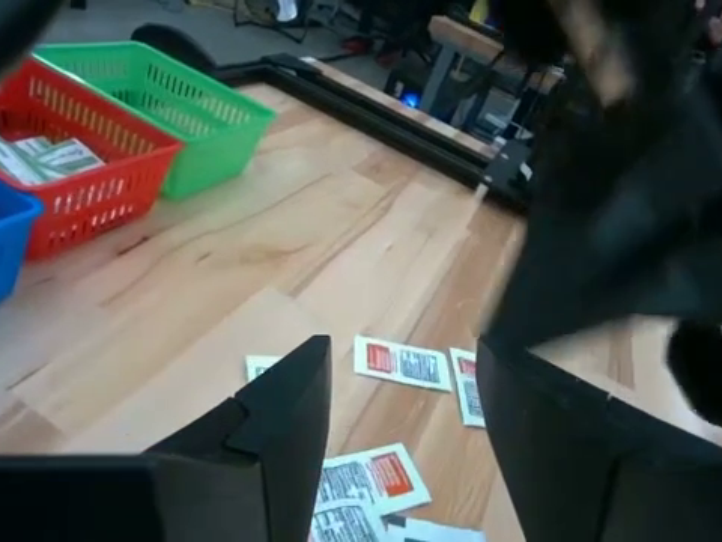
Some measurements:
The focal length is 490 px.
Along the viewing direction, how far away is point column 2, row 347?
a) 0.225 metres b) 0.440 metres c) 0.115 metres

a

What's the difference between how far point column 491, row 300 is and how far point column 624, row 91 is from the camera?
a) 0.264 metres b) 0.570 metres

a

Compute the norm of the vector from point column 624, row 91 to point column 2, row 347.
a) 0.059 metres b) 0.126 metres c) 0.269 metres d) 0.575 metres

c

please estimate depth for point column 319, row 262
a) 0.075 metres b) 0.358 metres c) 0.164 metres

b

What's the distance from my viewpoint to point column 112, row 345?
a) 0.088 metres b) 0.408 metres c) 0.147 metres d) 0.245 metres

d

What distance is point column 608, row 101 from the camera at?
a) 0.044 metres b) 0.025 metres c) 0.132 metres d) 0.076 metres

c

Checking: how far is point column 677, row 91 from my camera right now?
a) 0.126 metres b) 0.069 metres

a

